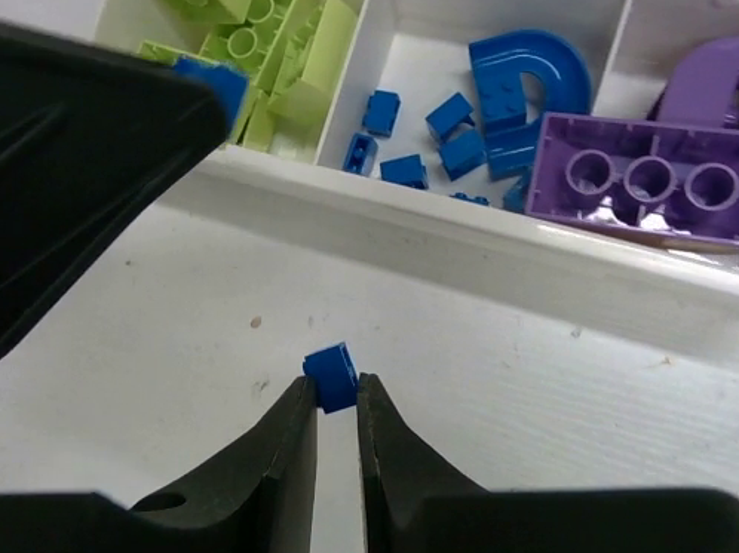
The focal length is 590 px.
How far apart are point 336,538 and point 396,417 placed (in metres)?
0.143

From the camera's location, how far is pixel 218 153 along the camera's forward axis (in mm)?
194

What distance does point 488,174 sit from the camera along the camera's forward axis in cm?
23.1

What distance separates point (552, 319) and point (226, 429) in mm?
142

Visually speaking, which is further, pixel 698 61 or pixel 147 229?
pixel 147 229

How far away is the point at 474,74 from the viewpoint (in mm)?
222

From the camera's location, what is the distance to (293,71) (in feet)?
0.777

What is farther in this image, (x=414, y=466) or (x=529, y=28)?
(x=529, y=28)

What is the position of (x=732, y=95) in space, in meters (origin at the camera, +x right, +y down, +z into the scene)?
(0.112, -0.056, 0.185)

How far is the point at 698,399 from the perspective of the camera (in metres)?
0.208

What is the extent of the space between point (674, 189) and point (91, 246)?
150 mm

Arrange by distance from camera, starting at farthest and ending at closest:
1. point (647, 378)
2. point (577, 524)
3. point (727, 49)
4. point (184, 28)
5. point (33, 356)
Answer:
point (33, 356), point (184, 28), point (647, 378), point (727, 49), point (577, 524)

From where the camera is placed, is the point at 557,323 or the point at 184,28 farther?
the point at 184,28

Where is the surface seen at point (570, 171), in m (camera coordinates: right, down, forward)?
(0.059, -0.031, 0.174)

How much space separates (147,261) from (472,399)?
0.157 meters

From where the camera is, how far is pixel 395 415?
0.112m

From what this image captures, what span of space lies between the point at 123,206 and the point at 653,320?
0.606 ft

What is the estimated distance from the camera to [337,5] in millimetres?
206

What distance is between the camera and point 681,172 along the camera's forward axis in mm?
169

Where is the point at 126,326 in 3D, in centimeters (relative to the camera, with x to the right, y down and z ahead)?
(-11.1, 2.3, 26.4)

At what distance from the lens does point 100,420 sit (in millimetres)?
260

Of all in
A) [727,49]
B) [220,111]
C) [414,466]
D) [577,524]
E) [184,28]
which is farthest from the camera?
[184,28]

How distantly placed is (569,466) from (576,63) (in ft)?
0.478
